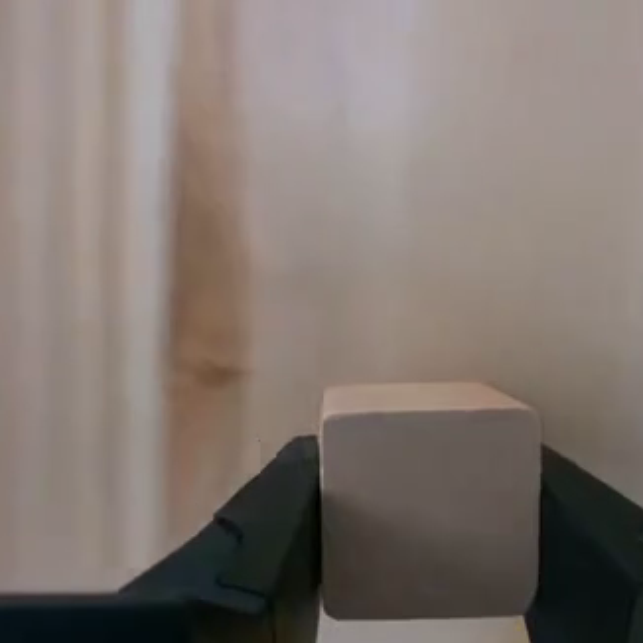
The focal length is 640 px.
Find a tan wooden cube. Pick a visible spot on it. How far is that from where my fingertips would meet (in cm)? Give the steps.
Where the fingertips would meet: pixel (418, 473), depth ≈ 11.0 cm
Tan wooden cube: pixel (428, 464), depth ≈ 8.2 cm
Ahead = object depth - fingertip depth = 8.2 - 11.0 = -2.8 cm
Right of the fingertips ≈ -0.1 cm
Down from the fingertips ≈ -0.6 cm
Distance = √(ahead² + right² + down²) = √((-2.8)² + (-0.1)² + (-0.6)²) = 2.9 cm
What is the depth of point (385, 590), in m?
0.083
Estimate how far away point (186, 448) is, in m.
0.122
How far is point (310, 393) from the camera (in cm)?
12.2
